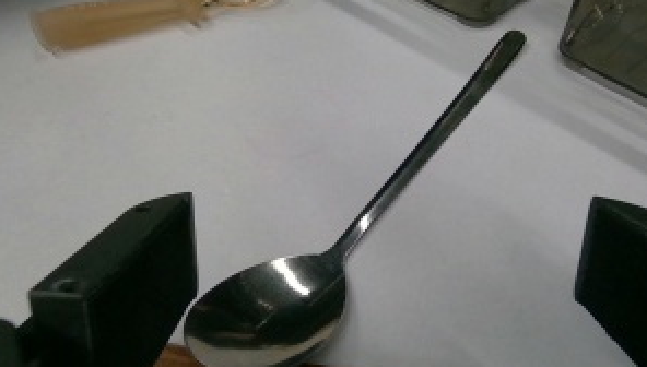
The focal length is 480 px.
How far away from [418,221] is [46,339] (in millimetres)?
114

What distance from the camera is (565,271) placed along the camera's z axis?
0.14m

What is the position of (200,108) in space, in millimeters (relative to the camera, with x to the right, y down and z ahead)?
(-52, -32, 202)

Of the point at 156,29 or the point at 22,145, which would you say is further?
the point at 156,29

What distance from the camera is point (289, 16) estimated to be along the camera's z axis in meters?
0.24

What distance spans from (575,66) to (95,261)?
195 millimetres

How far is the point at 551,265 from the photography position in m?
0.14

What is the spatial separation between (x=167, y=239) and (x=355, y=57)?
15.1cm

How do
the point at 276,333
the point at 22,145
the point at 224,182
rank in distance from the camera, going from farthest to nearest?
the point at 22,145 > the point at 224,182 > the point at 276,333

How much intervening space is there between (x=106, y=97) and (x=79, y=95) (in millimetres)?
14

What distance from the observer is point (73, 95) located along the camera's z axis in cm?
21.7

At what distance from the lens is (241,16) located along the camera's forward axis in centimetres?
24.3

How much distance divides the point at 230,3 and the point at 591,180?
7.47 inches

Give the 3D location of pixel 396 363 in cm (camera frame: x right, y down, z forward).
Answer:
(2.0, 4.9, 12.8)

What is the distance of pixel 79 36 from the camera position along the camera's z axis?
0.23m

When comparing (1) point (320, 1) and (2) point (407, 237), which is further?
(1) point (320, 1)

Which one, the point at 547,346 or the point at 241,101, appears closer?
the point at 547,346

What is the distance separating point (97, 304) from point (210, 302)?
4.4cm

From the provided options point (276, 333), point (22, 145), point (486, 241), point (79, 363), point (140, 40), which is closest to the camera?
point (79, 363)

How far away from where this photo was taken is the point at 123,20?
235 mm

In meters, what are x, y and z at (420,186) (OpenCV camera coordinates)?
(0.034, 0.001, 0.164)

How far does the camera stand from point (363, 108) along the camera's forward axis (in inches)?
7.50

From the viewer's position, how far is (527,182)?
160 millimetres
